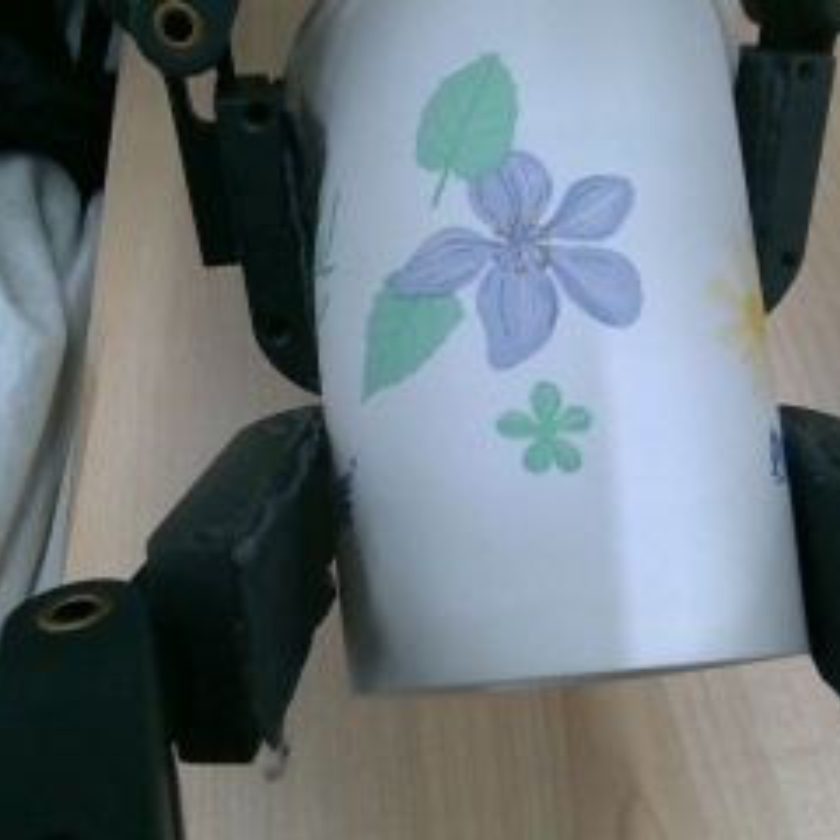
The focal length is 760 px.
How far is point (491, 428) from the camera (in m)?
0.068
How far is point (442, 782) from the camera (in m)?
0.157
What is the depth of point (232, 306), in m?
0.215
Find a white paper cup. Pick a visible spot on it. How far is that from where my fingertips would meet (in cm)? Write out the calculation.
Where the fingertips would meet: at (545, 463), depth ≈ 11.2 cm
White paper cup: at (551, 400), depth ≈ 6.7 cm
Ahead = object depth - fingertip depth = 6.7 - 11.2 = -4.5 cm
Right of the fingertips ≈ -0.3 cm
Down from the fingertips ≈ -0.8 cm
Total distance = √(ahead² + right² + down²) = √((-4.5)² + (-0.3)² + (-0.8)²) = 4.6 cm
